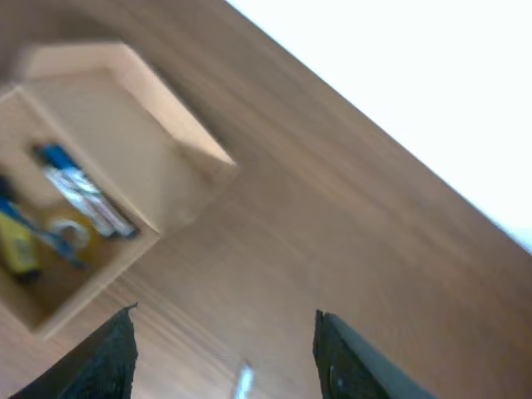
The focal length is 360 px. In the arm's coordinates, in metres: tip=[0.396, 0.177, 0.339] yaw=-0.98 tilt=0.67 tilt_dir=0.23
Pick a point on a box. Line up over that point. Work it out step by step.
Box: pixel (87, 100)
Going straight down, the gripper lands at: (147, 281)
Offset right in the picture ≈ -0.075 m
Offset up in the picture ≈ 0.188 m
Picture right, in the arm's axes = (cos(yaw), sin(yaw)) = (cos(-0.98), sin(-0.98)) = (0.557, -0.830)
Picture up, in the arm's axes = (-sin(yaw), cos(yaw)) = (0.830, 0.557)
Move = offset right * picture right + offset up * picture up = -0.075 * (0.557, -0.830) + 0.188 * (0.830, 0.557) = (0.114, 0.167) m
Goal = tip + move = (0.396, 0.177) + (0.114, 0.167) = (0.510, 0.344) m
Length of the move = sqrt(0.114^2 + 0.167^2) = 0.202 m
Already lined up (within 0.02 m)? 0.202 >= 0.02, so no
